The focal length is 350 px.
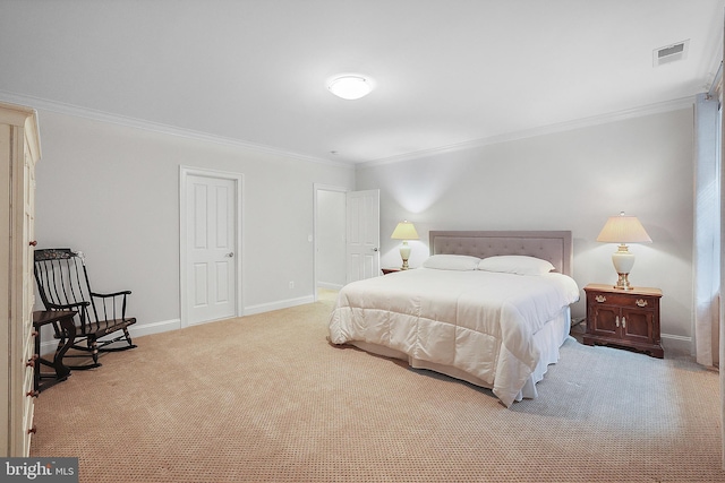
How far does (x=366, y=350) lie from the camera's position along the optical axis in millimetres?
3367

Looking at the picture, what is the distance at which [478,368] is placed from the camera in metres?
2.52

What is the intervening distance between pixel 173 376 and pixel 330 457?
1.73m

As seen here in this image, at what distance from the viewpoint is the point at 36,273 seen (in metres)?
3.12

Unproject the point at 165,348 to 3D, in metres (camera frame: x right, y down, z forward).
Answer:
(-1.98, 1.08, 3.49)

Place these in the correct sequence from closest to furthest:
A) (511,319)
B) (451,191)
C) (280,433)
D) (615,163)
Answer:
(280,433), (511,319), (615,163), (451,191)

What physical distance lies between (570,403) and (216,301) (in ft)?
13.4

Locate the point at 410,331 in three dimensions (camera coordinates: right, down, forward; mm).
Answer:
(408, 768, 2945)

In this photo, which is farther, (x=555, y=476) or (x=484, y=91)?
(x=484, y=91)

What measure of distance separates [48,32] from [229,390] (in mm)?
2647

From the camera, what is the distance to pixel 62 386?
2.65 metres

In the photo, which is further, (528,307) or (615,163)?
(615,163)

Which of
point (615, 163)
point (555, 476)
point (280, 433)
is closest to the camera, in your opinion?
point (555, 476)

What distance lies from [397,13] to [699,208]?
309cm

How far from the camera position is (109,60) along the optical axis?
254 cm

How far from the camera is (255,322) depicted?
14.6ft

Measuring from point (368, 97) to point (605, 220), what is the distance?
9.43 feet

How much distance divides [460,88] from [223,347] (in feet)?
11.0

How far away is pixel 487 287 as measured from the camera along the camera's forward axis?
302 centimetres

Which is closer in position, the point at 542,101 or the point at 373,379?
the point at 373,379

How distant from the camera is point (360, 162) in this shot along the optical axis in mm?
6191

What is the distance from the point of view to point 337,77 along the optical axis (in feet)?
9.12

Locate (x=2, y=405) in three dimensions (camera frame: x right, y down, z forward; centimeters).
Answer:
(-148, 68, 143)
